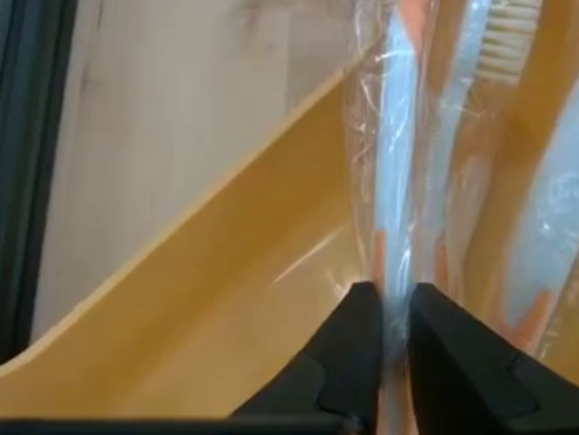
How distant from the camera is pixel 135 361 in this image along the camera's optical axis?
0.17 m

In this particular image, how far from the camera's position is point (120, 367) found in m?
0.17

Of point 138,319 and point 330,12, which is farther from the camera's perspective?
point 330,12

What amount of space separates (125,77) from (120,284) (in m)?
0.11

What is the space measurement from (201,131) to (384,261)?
124 mm

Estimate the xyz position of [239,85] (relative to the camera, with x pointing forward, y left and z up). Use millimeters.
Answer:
(207, 18, 50)

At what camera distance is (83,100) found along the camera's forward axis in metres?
0.23

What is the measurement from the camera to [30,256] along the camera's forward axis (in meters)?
0.21

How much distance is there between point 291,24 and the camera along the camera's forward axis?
208 mm

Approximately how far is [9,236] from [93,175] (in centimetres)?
3.6

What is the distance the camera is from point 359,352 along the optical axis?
7.3 cm

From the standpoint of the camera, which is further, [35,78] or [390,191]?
[35,78]

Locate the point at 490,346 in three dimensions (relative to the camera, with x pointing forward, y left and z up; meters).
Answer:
(0.074, -0.029, -0.018)

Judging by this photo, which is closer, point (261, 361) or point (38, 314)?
point (261, 361)

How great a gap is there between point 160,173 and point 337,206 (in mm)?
71

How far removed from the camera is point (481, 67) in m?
0.11

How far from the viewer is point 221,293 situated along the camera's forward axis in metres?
0.18

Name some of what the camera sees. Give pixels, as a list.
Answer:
- clear-wrapped orange-and-white toothbrush [397, 160]
